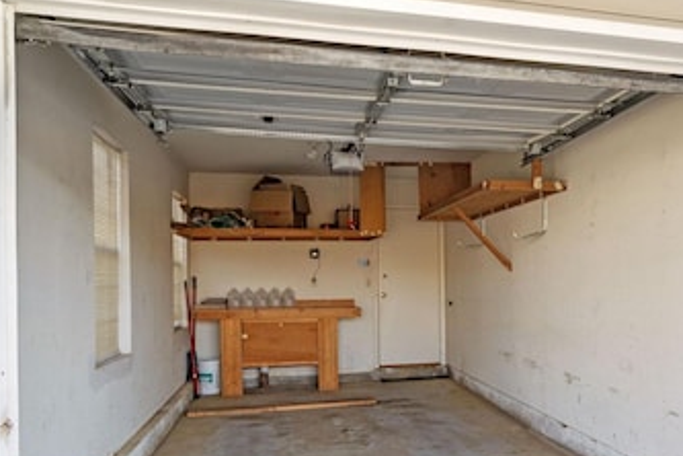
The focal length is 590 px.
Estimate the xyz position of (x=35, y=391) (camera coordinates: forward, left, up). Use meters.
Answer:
(2.90, 1.31, -0.74)

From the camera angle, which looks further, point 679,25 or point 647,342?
point 647,342

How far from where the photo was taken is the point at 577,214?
4.30 meters

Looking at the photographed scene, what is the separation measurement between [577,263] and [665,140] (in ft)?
4.29

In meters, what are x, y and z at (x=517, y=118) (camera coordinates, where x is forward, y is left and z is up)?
(3.77, -1.15, 0.70)

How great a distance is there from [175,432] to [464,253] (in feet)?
12.6

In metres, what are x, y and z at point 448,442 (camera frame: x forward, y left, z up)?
(4.82, -0.91, -1.83)

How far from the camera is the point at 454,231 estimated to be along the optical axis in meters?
7.92

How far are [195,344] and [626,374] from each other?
5.55 meters

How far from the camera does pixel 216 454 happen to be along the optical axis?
4860 mm

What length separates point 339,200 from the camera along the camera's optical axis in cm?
857

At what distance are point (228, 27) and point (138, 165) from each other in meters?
3.25

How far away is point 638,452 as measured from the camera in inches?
132

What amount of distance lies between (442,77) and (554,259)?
274cm

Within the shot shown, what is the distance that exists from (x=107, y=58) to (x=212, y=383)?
498 centimetres

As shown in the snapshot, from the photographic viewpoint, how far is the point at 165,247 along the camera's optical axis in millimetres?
6153

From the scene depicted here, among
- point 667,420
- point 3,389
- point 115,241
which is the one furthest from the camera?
point 115,241

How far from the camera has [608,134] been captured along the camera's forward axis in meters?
3.88

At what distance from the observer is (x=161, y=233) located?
236 inches

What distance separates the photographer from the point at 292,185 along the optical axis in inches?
314

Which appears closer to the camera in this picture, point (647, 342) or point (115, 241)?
point (647, 342)

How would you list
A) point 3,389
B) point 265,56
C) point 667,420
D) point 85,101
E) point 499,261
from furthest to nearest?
1. point 499,261
2. point 85,101
3. point 667,420
4. point 265,56
5. point 3,389

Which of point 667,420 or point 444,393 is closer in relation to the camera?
point 667,420
